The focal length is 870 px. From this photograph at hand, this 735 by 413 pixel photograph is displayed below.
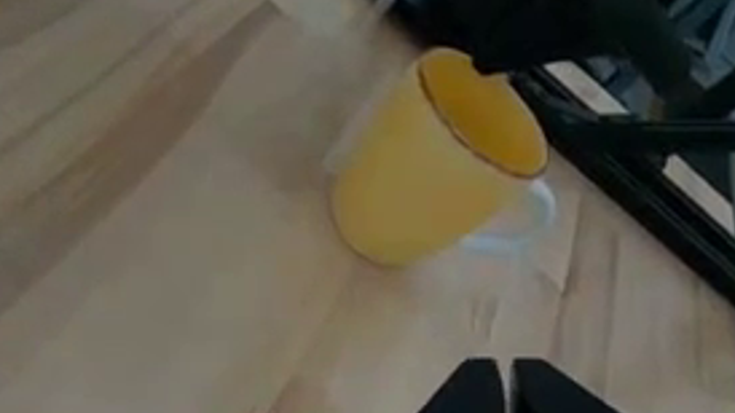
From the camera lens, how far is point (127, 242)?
398mm

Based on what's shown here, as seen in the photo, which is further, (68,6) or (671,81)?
(68,6)

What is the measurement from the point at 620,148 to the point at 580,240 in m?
0.112

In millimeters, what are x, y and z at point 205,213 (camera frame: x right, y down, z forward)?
(-80, 4, 438)

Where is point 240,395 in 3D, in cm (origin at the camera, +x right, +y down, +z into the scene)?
(-5.5, 8.2, 37.9)

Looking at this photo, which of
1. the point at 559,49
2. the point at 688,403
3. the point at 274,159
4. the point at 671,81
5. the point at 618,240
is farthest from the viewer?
the point at 618,240

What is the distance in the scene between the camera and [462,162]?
0.422 metres

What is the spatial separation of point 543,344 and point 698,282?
0.874 feet

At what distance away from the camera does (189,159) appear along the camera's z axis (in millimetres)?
456

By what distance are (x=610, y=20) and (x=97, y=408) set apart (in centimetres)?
27.4

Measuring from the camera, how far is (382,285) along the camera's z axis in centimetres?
48.2

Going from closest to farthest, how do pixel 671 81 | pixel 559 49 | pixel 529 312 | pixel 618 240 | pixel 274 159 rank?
pixel 671 81 < pixel 559 49 < pixel 274 159 < pixel 529 312 < pixel 618 240

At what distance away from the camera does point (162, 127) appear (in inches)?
18.11

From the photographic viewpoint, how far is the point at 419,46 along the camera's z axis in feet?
2.271

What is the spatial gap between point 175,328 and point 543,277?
0.944 ft

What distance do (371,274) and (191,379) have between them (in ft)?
0.459

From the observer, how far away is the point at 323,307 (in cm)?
44.4

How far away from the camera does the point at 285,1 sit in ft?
2.004

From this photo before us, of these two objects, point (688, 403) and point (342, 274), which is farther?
point (688, 403)

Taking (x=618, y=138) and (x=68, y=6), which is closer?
(x=68, y=6)

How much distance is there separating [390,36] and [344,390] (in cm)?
33.9

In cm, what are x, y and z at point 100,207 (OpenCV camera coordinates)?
(-12.0, 0.1, 40.2)

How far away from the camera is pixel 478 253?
1.828 ft
